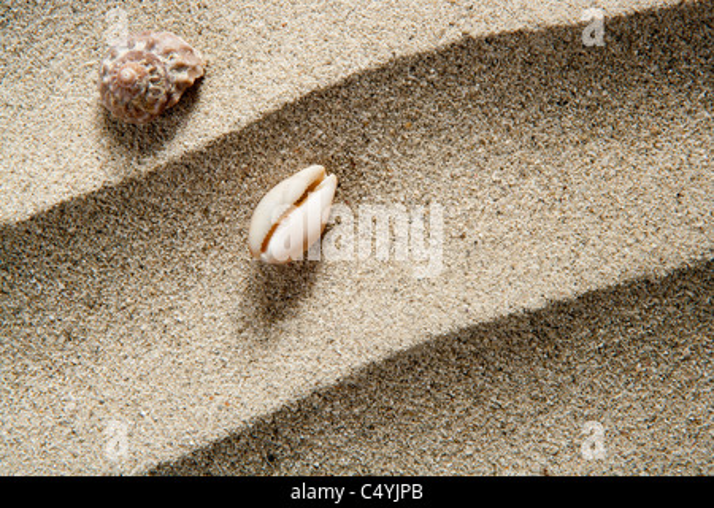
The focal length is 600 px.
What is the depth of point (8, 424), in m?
0.127
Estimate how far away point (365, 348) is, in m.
0.120
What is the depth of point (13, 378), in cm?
12.8
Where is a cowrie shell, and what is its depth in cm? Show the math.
Position in the image: (292, 216)
Opposite edges: (257, 257), (326, 172)
Apparent span = sqrt((326 - 257)^2 + (257 - 172)^2) = 109 px
Physical span ≈ 2.1 cm
Depth = focal length * physical span / apparent span = 600 * 2.1 / 109 = 11.6 cm
